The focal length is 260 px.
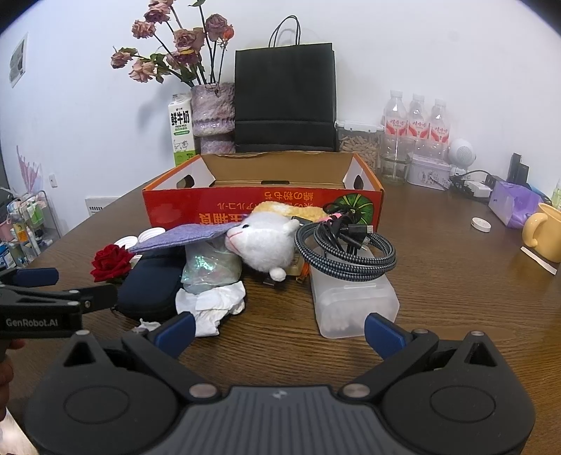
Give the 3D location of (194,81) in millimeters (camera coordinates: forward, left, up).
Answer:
(605, 252, 499)

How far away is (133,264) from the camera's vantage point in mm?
283

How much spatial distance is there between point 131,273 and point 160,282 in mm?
45

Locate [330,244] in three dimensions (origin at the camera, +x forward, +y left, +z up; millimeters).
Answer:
(203, -39, 7)

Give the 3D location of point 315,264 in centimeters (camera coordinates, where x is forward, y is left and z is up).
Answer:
(19.2, -2.5, -0.9)

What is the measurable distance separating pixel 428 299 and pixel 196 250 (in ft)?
0.77

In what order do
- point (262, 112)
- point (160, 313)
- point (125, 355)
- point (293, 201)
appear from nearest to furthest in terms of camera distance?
point (125, 355), point (160, 313), point (293, 201), point (262, 112)

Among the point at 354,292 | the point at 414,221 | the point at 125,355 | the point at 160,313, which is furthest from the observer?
the point at 414,221

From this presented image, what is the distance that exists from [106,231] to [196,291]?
0.958ft

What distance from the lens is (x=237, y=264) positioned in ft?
0.79

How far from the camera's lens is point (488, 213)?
1.385ft

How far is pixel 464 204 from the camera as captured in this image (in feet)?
1.49

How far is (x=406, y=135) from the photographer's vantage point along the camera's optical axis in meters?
0.55

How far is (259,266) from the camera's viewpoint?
0.22 meters

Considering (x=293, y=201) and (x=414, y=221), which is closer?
(x=293, y=201)

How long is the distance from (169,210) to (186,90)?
603 mm

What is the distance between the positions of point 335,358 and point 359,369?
21 millimetres

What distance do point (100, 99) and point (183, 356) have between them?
3.803ft

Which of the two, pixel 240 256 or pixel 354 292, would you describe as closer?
pixel 354 292

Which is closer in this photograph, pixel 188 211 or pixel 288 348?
pixel 288 348

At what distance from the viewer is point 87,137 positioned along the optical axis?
34.72 inches

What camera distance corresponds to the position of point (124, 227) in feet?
1.30

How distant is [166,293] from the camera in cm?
22.0
